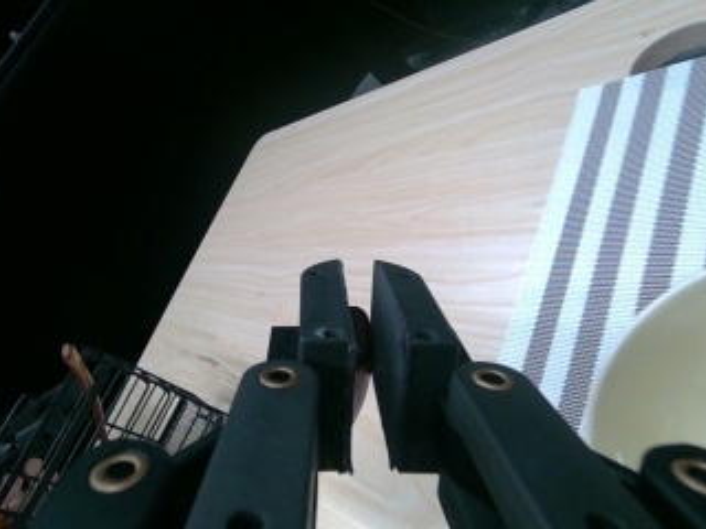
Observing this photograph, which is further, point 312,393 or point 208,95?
point 208,95

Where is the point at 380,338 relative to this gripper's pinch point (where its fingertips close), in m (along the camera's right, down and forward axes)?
(0.007, 0.008, -0.016)

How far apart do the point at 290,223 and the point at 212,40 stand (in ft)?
3.279

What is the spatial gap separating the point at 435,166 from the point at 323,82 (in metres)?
1.283

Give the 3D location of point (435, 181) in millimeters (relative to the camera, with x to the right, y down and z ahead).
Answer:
(64, -65, 386)

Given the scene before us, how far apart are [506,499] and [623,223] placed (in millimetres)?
249

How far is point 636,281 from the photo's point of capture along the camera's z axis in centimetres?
24.4

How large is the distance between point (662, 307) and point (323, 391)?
13.5 centimetres

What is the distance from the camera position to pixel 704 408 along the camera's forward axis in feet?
0.576

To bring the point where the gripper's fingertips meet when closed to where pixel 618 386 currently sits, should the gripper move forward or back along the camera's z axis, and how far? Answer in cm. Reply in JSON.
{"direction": "forward", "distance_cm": 5.1}

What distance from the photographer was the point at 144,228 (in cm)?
118.0

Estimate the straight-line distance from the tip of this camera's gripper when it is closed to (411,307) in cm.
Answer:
3.0

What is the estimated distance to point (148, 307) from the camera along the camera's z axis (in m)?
1.199

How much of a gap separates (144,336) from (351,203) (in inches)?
37.38

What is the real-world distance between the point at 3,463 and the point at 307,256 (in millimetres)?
315

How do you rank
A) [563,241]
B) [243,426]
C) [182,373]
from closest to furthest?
[243,426]
[563,241]
[182,373]

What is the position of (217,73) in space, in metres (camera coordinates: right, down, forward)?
(-0.375, -0.527, 1.292)

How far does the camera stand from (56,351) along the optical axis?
3.472 ft

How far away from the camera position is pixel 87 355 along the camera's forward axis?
0.359 meters

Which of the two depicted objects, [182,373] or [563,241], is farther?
[182,373]

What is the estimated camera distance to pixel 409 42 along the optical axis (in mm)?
1568

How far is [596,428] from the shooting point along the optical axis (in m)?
0.159

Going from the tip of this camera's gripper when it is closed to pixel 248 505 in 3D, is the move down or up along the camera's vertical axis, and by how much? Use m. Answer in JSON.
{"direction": "down", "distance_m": 0.018}

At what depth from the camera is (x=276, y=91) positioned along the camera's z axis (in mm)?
1437

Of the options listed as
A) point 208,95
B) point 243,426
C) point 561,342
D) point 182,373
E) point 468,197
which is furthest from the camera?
point 208,95

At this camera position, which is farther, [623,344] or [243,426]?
[623,344]

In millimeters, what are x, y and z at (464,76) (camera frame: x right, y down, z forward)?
(97, -167, 433)
